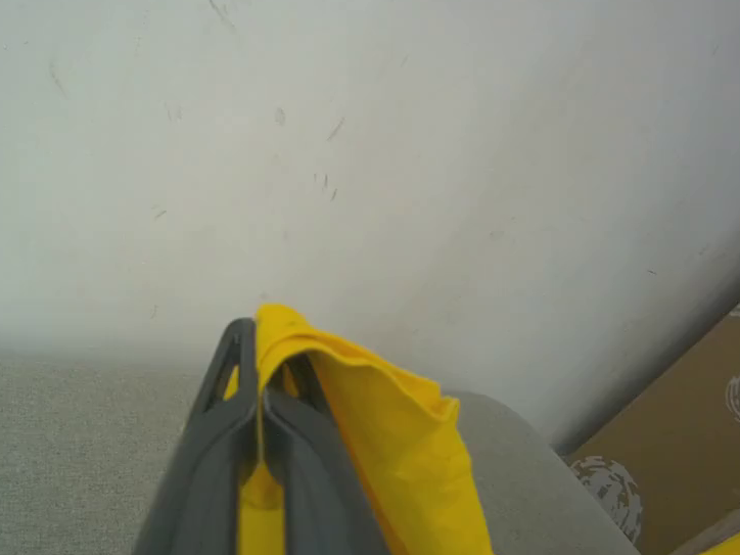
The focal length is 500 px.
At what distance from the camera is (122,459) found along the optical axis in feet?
1.126

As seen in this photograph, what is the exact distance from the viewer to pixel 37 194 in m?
0.420

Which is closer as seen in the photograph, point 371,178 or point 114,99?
point 114,99

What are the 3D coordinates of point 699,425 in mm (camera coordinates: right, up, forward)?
(616, -280, 1070)

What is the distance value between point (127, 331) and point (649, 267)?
79.9 centimetres

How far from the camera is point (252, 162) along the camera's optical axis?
48.9 cm

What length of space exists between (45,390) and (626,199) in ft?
2.445

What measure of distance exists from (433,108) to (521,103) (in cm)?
10.8

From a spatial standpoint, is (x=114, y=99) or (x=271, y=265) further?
(x=271, y=265)

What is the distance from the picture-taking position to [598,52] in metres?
0.578

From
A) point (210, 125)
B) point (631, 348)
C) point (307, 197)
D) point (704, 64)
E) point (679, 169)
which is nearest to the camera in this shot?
point (210, 125)

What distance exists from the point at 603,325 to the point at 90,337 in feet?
2.713

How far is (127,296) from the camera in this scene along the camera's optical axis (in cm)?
52.5

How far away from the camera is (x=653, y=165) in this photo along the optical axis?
0.732m

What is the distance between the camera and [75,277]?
48.6 centimetres

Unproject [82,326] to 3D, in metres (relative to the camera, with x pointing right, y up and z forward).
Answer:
(-0.322, -0.057, 0.526)

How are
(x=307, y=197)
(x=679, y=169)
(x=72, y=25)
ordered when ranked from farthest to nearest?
(x=679, y=169)
(x=307, y=197)
(x=72, y=25)

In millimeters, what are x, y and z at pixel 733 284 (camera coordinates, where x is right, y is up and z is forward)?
(662, -12, 1042)

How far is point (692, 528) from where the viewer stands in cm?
105.1

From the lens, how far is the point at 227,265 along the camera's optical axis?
21.87 inches

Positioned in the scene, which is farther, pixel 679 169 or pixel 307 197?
pixel 679 169

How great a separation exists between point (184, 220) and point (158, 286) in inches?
3.57

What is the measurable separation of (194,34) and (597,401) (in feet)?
3.523
